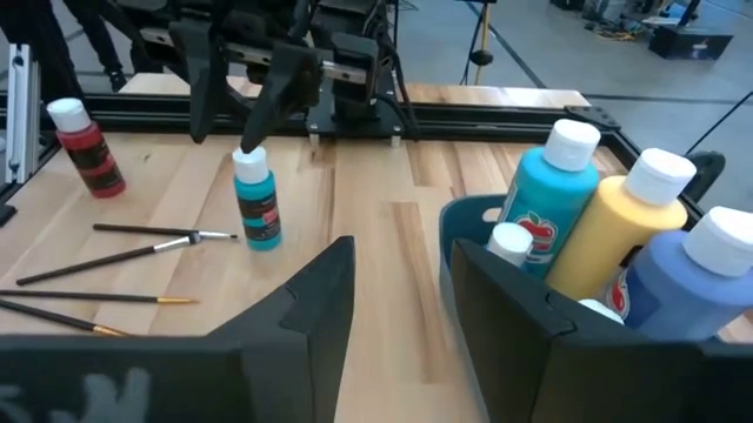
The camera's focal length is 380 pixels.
Compared with the jaws, the white cap at (662, 172) is off to the right.
